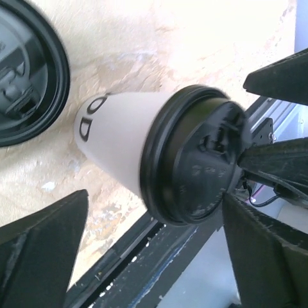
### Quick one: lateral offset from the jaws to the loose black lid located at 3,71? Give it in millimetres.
95 mm left.

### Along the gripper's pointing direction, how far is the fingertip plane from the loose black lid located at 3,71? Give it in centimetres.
~6.4 cm.

